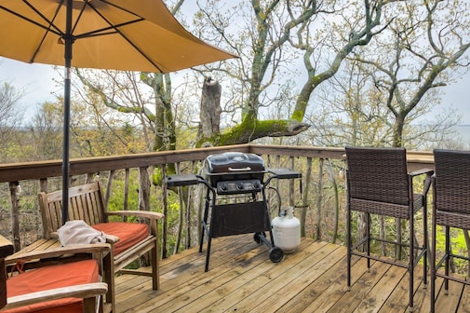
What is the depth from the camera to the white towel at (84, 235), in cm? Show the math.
Edges: (57, 237), (104, 233)
True size across the line of sight ≈ 27.4 cm
Size in pixels = √((104 − 57)² + (237 − 233)²) = 47 px
Focal length ≈ 310 px
Depth = focal length × true size / size in pixels = 310 × 27.4 / 47 = 180.7 cm
